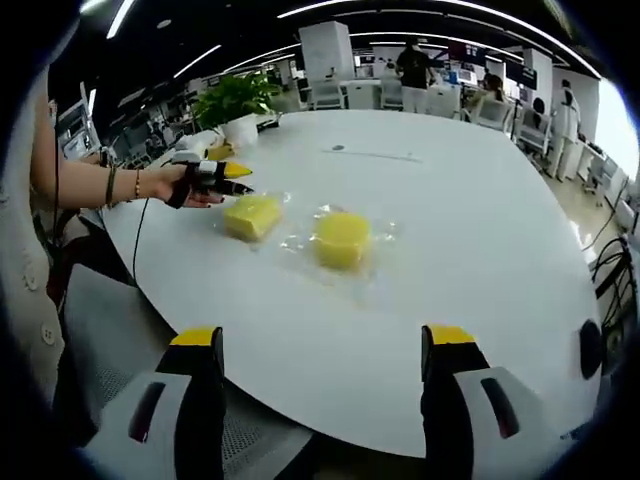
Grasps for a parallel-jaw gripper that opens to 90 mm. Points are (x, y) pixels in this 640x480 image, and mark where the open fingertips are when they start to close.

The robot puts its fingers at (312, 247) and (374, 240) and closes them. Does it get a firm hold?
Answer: Yes

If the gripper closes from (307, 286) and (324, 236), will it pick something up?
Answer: No

